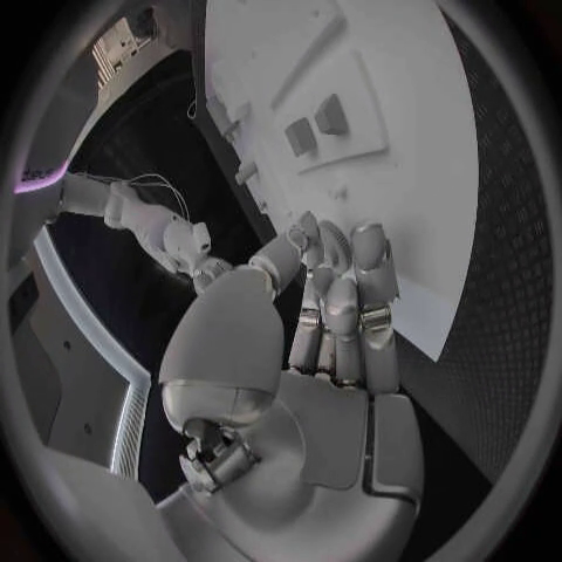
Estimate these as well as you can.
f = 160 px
Need depth of point <396, 146> from the camera.

That's 67 millimeters.

I'd like to know which is nearer the camera: point <273, 129> or point <415, 265>.

That would be point <415, 265>.

Could you tell me how far apart point <396, 146> and point <321, 207> really are?

That's roughly 109 millimeters.

Estimate depth: point <260, 168>.

Point <260, 168> sits about 225 millimeters away.

For this image, determine the depth of point <261, 221>.

It's roughly 531 millimeters from the lens.

the depth at point <307, 187>?

Approximately 173 millimeters.

What depth would a depth sensor at the camera report for point <321, 207>?

About 173 millimeters.

